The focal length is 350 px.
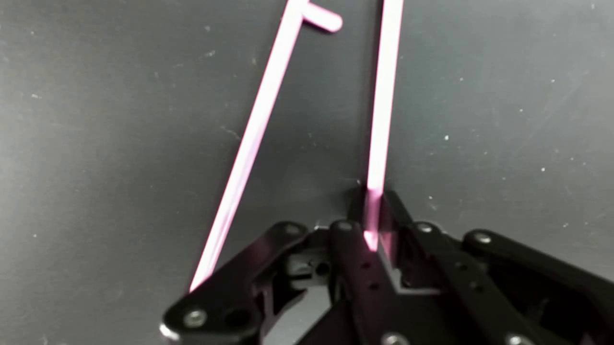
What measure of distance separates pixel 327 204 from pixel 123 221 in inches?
3.72

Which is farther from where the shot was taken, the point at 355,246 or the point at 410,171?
the point at 410,171

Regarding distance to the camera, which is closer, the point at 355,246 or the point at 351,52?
the point at 355,246

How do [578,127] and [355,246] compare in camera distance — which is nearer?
[355,246]

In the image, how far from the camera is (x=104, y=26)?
13.2 cm

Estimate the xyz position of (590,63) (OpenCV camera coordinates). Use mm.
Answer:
(126, -50, 158)

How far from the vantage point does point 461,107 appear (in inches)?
6.24

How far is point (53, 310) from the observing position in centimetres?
17.4

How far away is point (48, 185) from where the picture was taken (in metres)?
0.151

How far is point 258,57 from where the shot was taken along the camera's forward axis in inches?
5.57

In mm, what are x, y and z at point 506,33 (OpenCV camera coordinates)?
(84, -60, 149)

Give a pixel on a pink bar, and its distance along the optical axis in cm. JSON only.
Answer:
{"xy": [383, 96], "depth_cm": 15.1}

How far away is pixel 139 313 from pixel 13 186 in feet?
0.271

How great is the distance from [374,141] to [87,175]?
4.96 inches

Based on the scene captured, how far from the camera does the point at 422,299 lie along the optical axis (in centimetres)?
9.4

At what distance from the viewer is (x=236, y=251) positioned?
17.3 centimetres

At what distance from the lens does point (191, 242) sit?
0.169 m

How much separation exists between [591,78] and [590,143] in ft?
0.107
